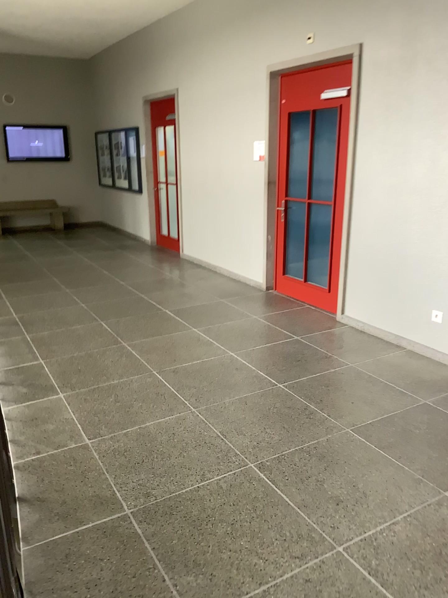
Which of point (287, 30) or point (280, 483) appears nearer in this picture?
point (280, 483)

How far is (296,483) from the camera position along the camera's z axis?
2492 millimetres

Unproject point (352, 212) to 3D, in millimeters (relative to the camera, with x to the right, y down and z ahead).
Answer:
(1181, -729, 4543)

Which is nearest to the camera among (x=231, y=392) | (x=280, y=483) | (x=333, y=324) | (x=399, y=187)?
(x=280, y=483)

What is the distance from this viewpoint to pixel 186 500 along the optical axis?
238 centimetres

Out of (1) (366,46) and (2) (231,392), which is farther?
(1) (366,46)

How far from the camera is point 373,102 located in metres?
4.15

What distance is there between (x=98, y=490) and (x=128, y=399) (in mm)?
945

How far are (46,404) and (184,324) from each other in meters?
1.69

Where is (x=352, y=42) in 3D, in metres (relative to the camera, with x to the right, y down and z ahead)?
(1.11, -2.14, 4.25)

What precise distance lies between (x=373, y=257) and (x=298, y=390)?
1582 millimetres

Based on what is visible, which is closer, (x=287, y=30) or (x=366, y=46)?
(x=366, y=46)

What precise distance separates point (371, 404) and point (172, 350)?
1672 millimetres

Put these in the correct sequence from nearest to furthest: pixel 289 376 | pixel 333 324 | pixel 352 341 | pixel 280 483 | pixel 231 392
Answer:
pixel 280 483
pixel 231 392
pixel 289 376
pixel 352 341
pixel 333 324

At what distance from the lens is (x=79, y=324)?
4.76 meters

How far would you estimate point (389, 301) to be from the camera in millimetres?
4309

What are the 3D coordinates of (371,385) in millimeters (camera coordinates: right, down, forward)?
(1050, 659, 3527)

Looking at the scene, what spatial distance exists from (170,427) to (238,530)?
0.94 m

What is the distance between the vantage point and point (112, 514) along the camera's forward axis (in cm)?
229

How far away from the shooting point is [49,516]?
227 centimetres

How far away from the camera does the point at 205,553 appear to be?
81.6 inches

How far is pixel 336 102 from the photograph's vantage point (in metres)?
4.69

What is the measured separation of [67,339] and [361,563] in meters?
3.18
